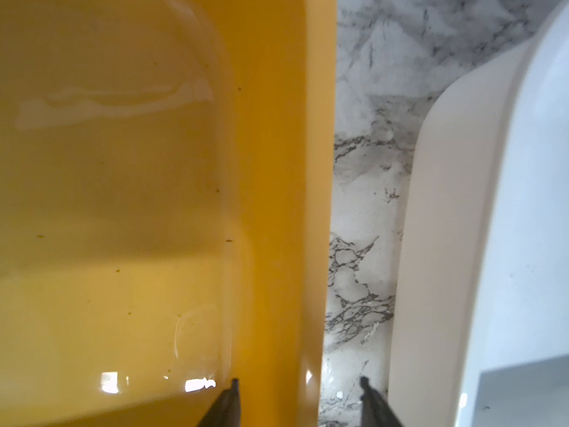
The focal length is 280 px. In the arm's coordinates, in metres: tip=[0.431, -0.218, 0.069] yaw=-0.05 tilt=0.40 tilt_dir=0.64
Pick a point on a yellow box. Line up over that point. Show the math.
Yellow box: pixel (60, 207)
Where the gripper would land: (294, 401)
Offset right in the picture ≈ -0.081 m
Offset up in the picture ≈ 0.059 m
Picture right, in the arm's axes = (cos(yaw), sin(yaw)) = (cos(-0.05), sin(-0.05)) = (0.999, -0.050)
Picture up, in the arm's axes = (-sin(yaw), cos(yaw)) = (0.050, 0.999)
Move = offset right * picture right + offset up * picture up = -0.081 * (0.999, -0.050) + 0.059 * (0.050, 0.999) = (-0.078, 0.063) m
Goal = tip + move = (0.431, -0.218) + (-0.078, 0.063) = (0.353, -0.155) m
Distance to move = sqrt((-0.078)^2 + 0.063^2) = 0.100 m
Lined up already (within 0.02 m)? 0.100 >= 0.02, so no
